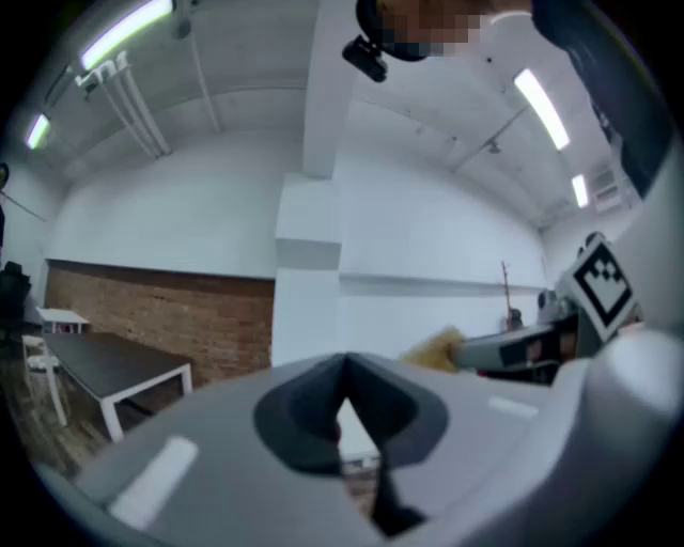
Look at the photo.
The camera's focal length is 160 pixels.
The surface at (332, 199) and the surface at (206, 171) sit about 128 centimetres from each other.
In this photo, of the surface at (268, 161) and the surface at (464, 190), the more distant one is the surface at (464, 190).
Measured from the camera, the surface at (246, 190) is 113 centimetres away.
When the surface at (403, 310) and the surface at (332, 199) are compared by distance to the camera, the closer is the surface at (332, 199).
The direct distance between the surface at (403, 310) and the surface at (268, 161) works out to 181 centimetres.
